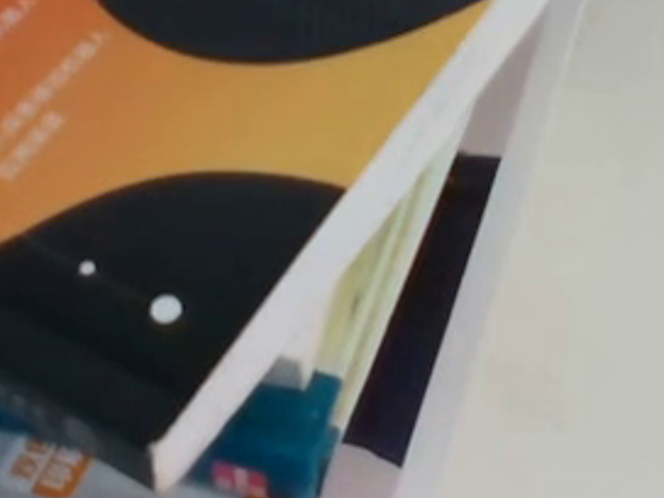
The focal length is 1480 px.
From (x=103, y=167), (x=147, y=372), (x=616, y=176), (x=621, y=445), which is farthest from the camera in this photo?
(x=616, y=176)

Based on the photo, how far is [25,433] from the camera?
280 millimetres

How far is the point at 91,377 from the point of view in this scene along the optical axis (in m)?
0.225

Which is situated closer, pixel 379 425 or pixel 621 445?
pixel 379 425

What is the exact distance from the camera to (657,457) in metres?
0.360

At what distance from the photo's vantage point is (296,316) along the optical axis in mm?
241

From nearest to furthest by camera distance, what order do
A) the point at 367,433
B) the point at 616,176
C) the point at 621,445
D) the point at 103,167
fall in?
1. the point at 103,167
2. the point at 367,433
3. the point at 621,445
4. the point at 616,176

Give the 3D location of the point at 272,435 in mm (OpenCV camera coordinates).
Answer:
(-10, 32, 255)

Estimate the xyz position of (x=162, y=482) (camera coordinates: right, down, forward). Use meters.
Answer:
(-0.025, 0.035, 0.225)

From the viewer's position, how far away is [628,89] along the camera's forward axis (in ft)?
1.396

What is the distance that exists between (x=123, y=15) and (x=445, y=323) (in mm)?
106

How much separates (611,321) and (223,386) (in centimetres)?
17.8

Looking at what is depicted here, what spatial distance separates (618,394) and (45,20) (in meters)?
0.179

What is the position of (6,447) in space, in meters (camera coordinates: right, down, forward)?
(-0.060, 0.036, 0.280)

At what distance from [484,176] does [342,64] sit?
10.2 centimetres

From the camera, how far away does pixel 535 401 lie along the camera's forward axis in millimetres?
371

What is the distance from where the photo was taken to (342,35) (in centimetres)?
26.2

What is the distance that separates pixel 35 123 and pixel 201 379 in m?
0.059

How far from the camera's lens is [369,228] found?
0.835 feet

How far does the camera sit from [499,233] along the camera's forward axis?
1.127ft

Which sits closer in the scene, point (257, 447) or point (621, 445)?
point (257, 447)

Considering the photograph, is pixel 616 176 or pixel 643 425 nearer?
pixel 643 425

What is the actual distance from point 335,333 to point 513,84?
12.9 centimetres
